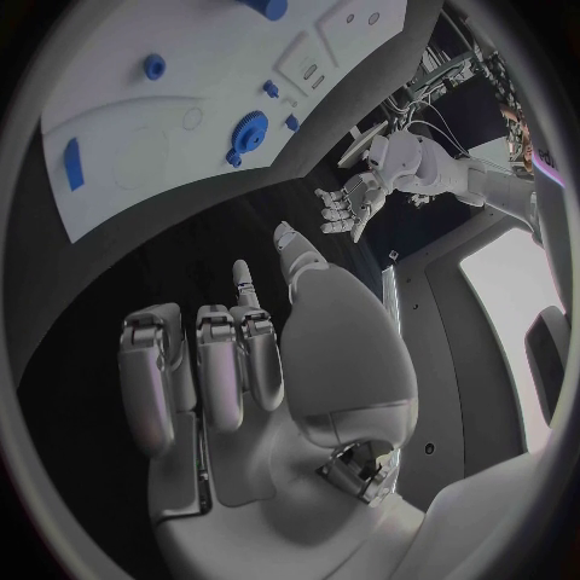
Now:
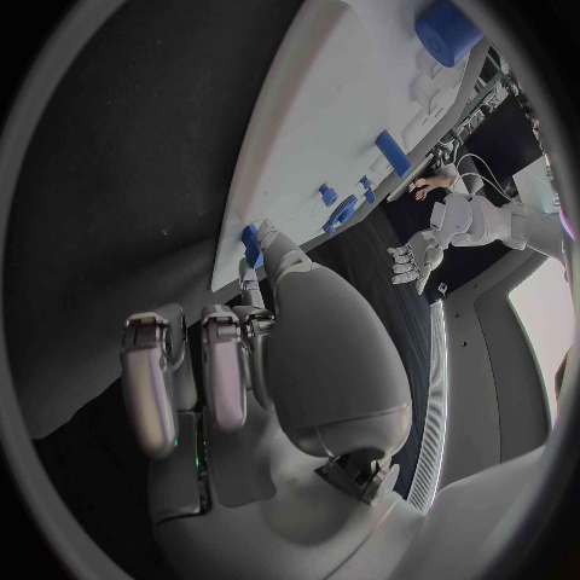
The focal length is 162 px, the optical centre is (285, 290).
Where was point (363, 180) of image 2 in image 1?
[267, 87]
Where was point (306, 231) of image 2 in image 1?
[193, 156]
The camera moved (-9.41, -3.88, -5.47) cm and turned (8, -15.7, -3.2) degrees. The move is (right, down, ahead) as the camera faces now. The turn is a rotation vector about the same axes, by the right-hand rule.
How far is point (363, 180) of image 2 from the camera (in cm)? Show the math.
Match in image 1: (267, 87)
Lens distortion: too large to triangulate
Estimated depth ≈ 21.8 cm
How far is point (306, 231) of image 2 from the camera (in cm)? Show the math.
Match in image 1: (193, 156)
Lens distortion: too large to triangulate
Estimated depth ≈ 25.7 cm
